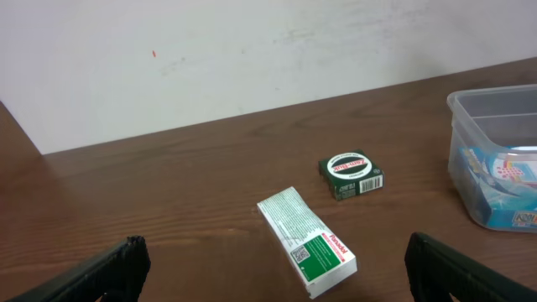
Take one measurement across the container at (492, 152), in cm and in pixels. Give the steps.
Physical span ≈ 14.4 cm
Opposite edges: (492, 89), (492, 228)
Span in the image = 228 - 89 = 139 px
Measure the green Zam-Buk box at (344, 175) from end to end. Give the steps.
Physical span ≈ 6.4 cm
Opposite edges: (327, 181), (376, 166)
Span in the image = √((376 - 327)² + (181 - 166)²) = 51 px
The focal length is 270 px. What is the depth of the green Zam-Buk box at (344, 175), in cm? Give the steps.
Distance from the camera = focal length · physical span / span in the image = 270 · 6.4 / 51 = 33.9 cm
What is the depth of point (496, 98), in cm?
28.2
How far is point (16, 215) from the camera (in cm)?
45.0
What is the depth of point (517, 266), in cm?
23.1
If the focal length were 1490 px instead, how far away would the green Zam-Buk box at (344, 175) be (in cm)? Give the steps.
Distance from the camera = focal length · physical span / span in the image = 1490 · 6.4 / 51 = 187.0 cm
